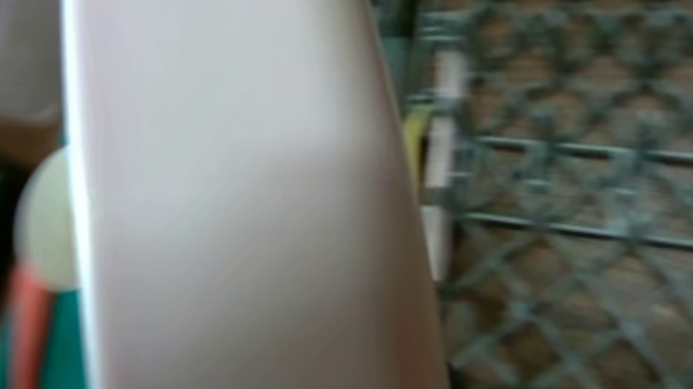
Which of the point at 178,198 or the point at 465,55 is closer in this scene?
the point at 178,198

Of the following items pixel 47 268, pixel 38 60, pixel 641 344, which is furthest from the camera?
pixel 38 60

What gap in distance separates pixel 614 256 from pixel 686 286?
42 mm

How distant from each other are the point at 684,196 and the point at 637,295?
2.59 inches

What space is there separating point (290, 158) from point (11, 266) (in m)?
0.58

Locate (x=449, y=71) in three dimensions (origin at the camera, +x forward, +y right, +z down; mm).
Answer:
(397, 71, -85)

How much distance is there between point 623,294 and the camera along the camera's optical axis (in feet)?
1.15

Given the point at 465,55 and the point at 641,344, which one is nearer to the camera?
the point at 641,344

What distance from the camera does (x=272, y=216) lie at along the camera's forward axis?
0.06m

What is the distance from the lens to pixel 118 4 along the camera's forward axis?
0.209ft

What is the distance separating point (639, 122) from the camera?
0.36 m

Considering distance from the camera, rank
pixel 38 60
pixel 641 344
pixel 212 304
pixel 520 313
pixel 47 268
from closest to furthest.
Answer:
pixel 212 304, pixel 641 344, pixel 520 313, pixel 47 268, pixel 38 60

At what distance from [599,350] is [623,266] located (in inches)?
2.04

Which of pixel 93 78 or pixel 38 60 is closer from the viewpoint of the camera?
pixel 93 78

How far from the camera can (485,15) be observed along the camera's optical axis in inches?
16.13

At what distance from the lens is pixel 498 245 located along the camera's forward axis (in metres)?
0.38

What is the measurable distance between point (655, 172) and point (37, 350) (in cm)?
50.5

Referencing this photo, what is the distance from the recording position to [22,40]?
1.678ft

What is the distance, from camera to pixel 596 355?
0.35 m

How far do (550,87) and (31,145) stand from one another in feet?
1.59

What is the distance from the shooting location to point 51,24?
53.8 cm

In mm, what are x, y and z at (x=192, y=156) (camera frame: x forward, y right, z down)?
(61, -16, -4)

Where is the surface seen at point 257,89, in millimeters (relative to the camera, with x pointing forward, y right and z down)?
(64, -10, -12)
